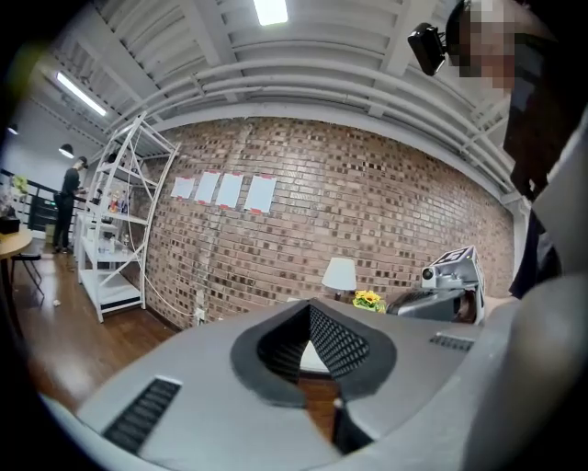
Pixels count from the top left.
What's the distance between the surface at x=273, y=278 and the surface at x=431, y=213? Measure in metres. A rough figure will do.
They're about 1.51 m apart.

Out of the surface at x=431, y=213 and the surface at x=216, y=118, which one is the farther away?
It's the surface at x=216, y=118.

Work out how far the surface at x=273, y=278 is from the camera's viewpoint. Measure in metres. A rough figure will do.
Its depth is about 0.98 m.

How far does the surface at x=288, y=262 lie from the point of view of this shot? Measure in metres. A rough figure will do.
It's 0.99 m away.

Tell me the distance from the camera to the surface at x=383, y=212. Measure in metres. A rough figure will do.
1.04 m.

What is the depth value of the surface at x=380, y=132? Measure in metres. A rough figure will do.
About 1.14 m.

